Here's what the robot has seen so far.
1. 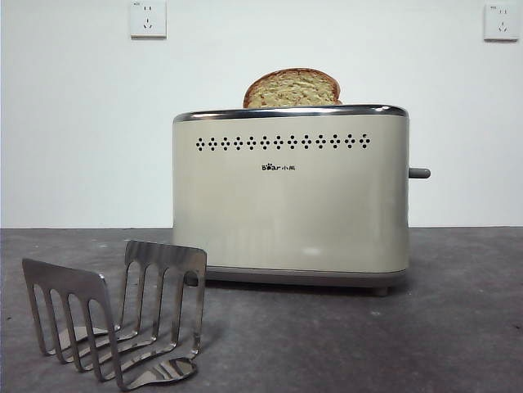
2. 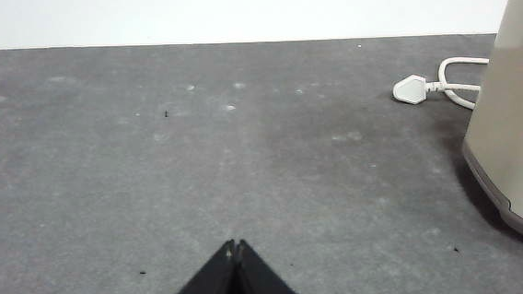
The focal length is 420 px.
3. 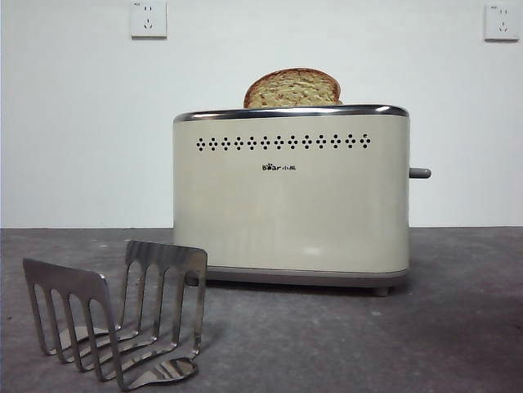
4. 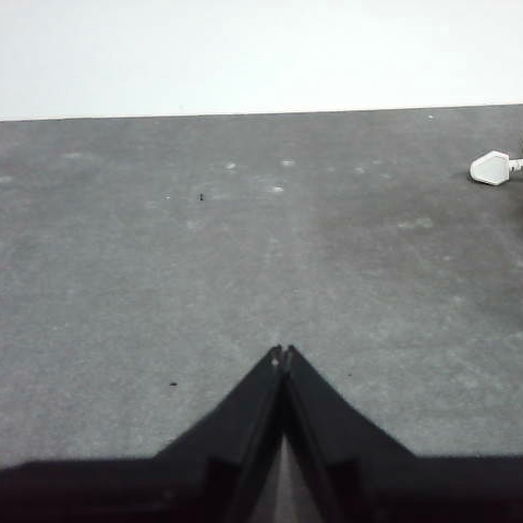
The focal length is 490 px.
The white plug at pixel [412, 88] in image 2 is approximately 1.5 inches in width.
